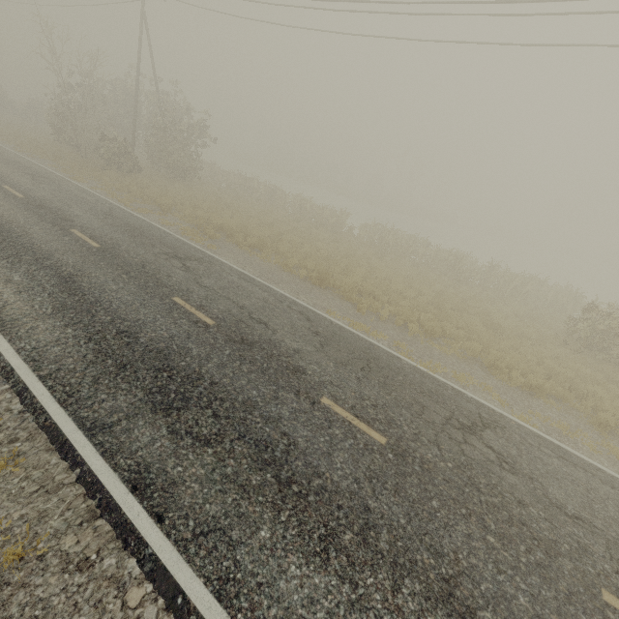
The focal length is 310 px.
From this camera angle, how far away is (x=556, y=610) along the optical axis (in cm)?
410

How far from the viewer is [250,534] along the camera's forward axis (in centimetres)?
405

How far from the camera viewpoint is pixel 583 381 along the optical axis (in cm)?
1124

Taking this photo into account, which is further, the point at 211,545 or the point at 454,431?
the point at 454,431

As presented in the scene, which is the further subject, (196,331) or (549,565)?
(196,331)

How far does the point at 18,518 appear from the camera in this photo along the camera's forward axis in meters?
3.77

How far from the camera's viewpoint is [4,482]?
406 cm

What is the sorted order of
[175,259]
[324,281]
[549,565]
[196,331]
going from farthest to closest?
[324,281], [175,259], [196,331], [549,565]

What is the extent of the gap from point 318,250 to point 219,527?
14.5 meters

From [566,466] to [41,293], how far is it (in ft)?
41.5

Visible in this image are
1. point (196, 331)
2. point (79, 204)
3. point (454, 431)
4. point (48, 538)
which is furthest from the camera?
point (79, 204)

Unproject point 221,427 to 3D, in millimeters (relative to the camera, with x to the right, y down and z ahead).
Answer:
(-1534, 2036, 5363)

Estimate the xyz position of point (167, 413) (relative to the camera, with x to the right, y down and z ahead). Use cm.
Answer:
(-245, 180, 536)

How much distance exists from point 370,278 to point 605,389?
958 centimetres

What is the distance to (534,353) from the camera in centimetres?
1173

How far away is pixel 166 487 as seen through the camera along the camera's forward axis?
4.32 m

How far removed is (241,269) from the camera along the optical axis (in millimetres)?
12180

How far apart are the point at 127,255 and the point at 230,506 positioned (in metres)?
9.07

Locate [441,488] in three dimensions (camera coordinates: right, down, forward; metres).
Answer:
(2.27, 3.09, 5.32)

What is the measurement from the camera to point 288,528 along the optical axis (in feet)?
13.8

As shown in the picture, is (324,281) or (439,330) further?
(324,281)
